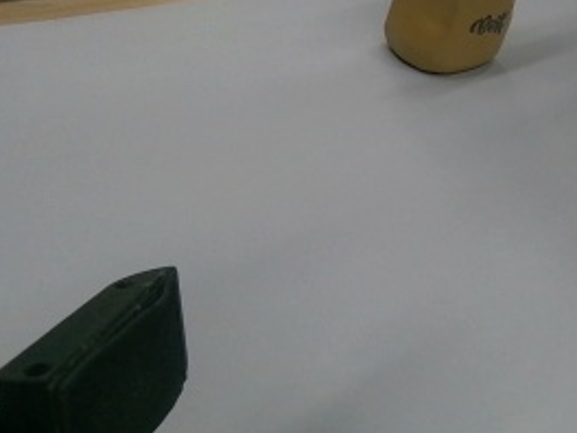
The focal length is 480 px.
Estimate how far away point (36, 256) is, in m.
0.184
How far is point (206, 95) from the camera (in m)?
0.274
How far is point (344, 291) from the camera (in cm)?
18.8
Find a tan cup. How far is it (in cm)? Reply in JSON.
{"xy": [444, 29], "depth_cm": 29.6}
